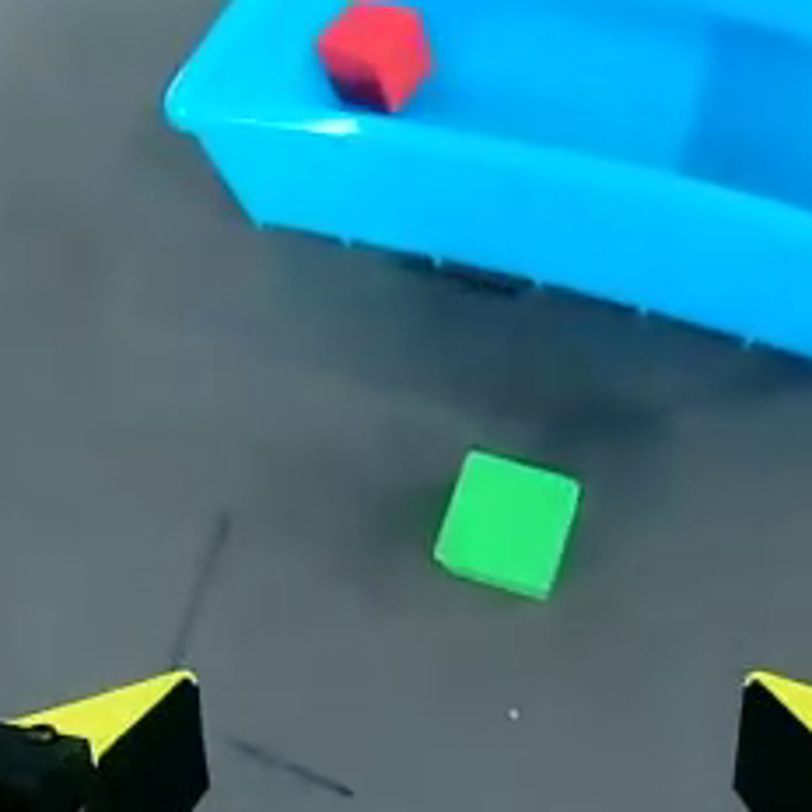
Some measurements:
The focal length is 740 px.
From where the camera stands, is the blue plastic box or the green cube at 509,523 closer?
A: the blue plastic box
B: the green cube
Answer: B
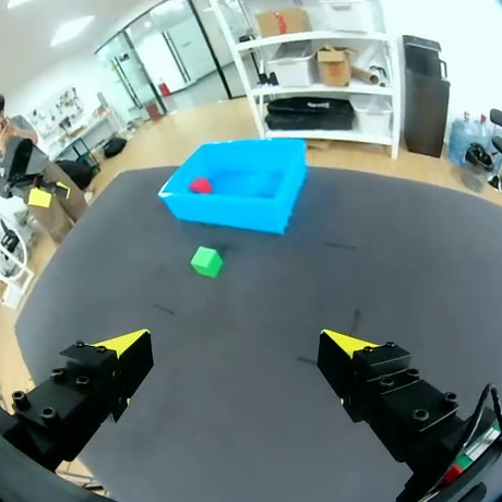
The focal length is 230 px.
From where the camera stands, is the blue plastic box or the green cube at 207,262 closer?
A: the green cube
B: the blue plastic box
Answer: A
